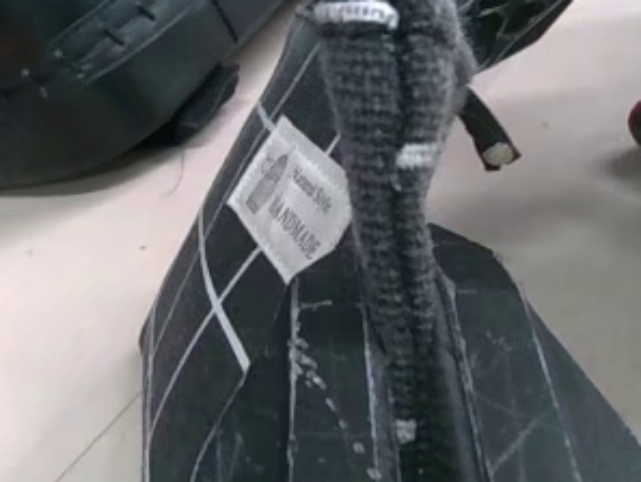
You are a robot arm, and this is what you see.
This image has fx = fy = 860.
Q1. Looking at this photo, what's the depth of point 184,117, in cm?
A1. 42.0 centimeters.

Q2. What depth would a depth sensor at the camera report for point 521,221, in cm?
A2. 27.0 centimeters.

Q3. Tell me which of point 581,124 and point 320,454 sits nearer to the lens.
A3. Point 320,454.

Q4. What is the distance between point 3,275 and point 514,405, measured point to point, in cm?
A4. 36.5 centimeters.

